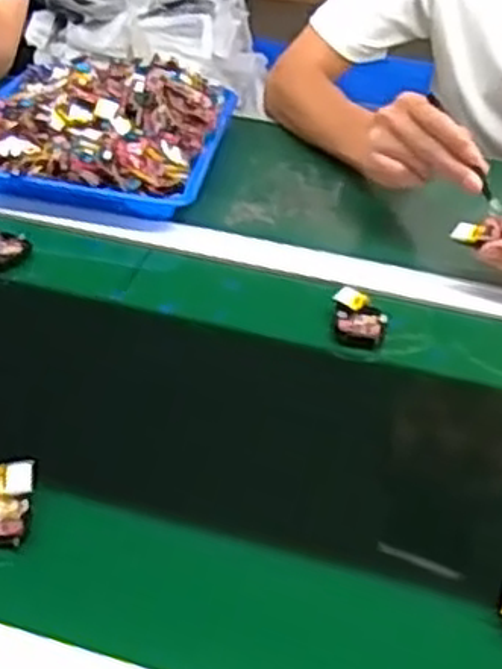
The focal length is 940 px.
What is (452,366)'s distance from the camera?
0.823 metres

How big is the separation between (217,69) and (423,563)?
0.948 metres

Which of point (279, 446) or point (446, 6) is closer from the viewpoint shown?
point (446, 6)

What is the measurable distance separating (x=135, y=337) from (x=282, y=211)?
0.380 metres

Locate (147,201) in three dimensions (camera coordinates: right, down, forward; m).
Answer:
(-0.089, -0.115, 0.798)

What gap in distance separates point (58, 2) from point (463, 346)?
1.017 meters

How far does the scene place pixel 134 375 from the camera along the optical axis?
1.180 meters

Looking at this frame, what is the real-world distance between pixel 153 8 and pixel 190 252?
0.936 metres

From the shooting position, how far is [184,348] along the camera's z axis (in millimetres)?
1174

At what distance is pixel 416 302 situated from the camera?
787 millimetres

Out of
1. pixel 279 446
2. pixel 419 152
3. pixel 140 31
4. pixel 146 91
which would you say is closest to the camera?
pixel 419 152

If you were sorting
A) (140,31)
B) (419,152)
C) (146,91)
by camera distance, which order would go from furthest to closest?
1. (140,31)
2. (146,91)
3. (419,152)

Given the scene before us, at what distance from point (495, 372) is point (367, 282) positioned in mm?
134

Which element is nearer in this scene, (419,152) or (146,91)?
(419,152)

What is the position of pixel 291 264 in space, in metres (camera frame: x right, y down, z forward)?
(0.035, -0.060, 0.809)

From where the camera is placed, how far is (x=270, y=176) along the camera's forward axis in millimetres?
908

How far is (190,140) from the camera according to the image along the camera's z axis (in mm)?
865

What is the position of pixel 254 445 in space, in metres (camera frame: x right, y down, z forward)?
(0.003, 0.137, 1.173)

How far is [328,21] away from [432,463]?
0.518m

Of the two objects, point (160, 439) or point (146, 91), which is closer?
point (146, 91)

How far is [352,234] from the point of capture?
2.872ft

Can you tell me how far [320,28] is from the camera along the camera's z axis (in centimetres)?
102.4

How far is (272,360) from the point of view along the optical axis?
1.158 metres
